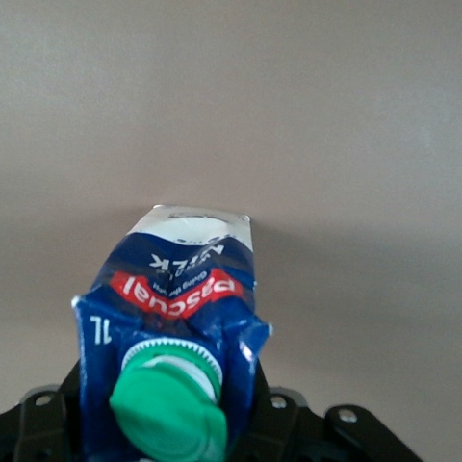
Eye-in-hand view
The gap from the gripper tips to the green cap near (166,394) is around 0.066 m.
